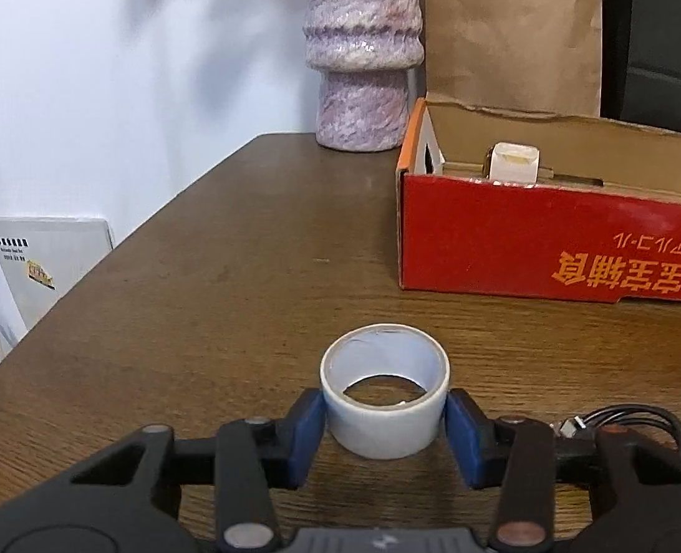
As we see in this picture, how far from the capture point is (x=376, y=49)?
0.428 metres

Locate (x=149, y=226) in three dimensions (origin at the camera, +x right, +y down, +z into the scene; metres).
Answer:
(-0.160, -0.042, 0.365)

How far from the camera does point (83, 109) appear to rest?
0.672 meters

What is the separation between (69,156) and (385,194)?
2.131 feet

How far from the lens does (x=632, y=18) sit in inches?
13.80

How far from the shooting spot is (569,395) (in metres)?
0.187

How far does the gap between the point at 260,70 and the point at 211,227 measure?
335 mm

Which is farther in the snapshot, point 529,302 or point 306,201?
point 306,201

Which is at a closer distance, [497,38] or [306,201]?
[306,201]

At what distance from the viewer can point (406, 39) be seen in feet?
1.445

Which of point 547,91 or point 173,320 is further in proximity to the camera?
point 547,91

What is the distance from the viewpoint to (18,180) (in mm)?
785

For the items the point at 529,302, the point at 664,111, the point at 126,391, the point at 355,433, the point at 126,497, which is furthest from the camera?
the point at 664,111

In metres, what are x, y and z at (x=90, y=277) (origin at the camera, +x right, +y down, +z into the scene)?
(-0.179, 0.000, 0.298)

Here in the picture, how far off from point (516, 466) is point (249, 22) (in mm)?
627

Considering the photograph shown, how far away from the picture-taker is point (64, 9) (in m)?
0.582

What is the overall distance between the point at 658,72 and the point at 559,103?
12.1 cm

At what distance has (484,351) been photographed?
0.715ft

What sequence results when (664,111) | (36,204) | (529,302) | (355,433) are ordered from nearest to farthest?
(355,433)
(529,302)
(664,111)
(36,204)

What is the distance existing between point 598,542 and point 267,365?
0.182 metres

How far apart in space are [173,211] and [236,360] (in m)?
0.213

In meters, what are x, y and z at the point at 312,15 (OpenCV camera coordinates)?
(-0.035, -0.273, 0.434)

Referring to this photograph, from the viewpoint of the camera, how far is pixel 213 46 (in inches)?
22.90
